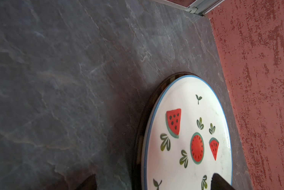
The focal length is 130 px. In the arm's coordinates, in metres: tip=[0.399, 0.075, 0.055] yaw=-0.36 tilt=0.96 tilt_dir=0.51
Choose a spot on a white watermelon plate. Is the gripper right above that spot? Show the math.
White watermelon plate: pixel (188, 149)
Where the gripper would land: (140, 178)
Error right in the image ≈ 0.087 m
Error up in the image ≈ 0.016 m
Image right, in the arm's axes = (cos(yaw), sin(yaw)) = (cos(-0.36), sin(-0.36)) = (0.936, -0.352)
Image up, in the arm's axes = (-sin(yaw), cos(yaw)) = (0.352, 0.936)
Move = error right × image right + error up × image up = 0.087 × (0.936, -0.352) + 0.016 × (0.352, 0.936) = (0.087, -0.016) m
New position = tip + move = (0.399, 0.075) + (0.087, -0.016) = (0.486, 0.059) m
Length of the move = √(0.087² + (-0.016)²) = 0.088 m
Lined up (within 0.02 m)? 0.088 ≥ 0.02, so no
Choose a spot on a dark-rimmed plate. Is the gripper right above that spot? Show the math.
Dark-rimmed plate: pixel (140, 133)
Where the gripper would land: (140, 178)
Error right in the image ≈ 0.000 m
Error up in the image ≈ 0.034 m
Image right, in the arm's axes = (cos(yaw), sin(yaw)) = (cos(-0.36), sin(-0.36)) = (0.936, -0.352)
Image up, in the arm's axes = (-sin(yaw), cos(yaw)) = (0.352, 0.936)
Move = error right × image right + error up × image up = 0.000 × (0.936, -0.352) + 0.034 × (0.352, 0.936) = (0.012, 0.032) m
New position = tip + move = (0.399, 0.075) + (0.012, 0.032) = (0.411, 0.107) m
Length of the move = √(0.012² + 0.032²) = 0.034 m
Lined up (within 0.02 m)? 0.034 ≥ 0.02, so no
